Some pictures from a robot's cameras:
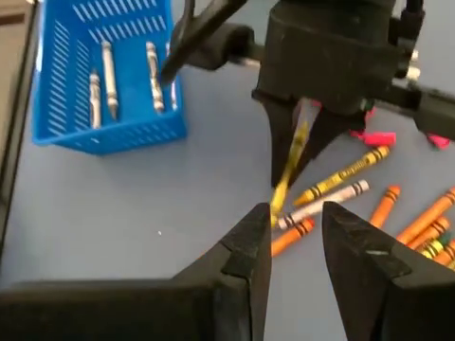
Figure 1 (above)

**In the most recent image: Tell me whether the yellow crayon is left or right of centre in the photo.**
Right.

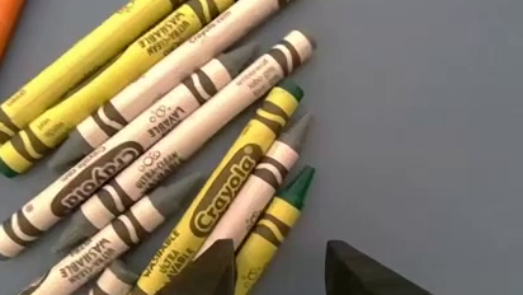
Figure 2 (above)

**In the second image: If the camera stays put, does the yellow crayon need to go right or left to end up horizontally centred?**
Right.

